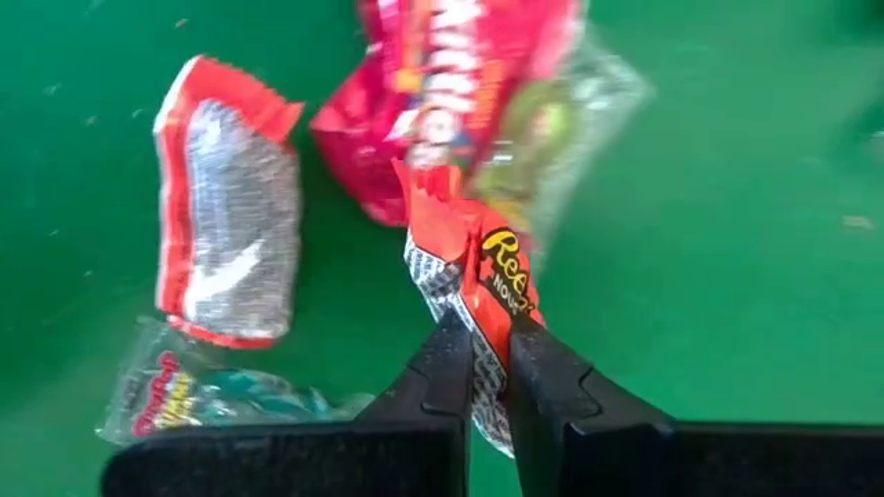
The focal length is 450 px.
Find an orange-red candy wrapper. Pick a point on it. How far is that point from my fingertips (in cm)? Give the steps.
Where the fingertips would meet: pixel (487, 331), depth ≈ 11.0 cm
Orange-red candy wrapper: pixel (467, 262), depth ≈ 10.0 cm
Forward = object depth - fingertip depth = 10.0 - 11.0 = -1.0 cm
Right of the fingertips ≈ -0.5 cm
Down from the fingertips ≈ -1.7 cm
Straight-line distance = sqrt(forward^2 + right^2 + down^2) = sqrt((-1.0)^2 + (-0.5)^2 + (-1.7)^2) = 2.0 cm
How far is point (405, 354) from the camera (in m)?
0.147
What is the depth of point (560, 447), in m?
0.058
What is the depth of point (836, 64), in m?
0.158
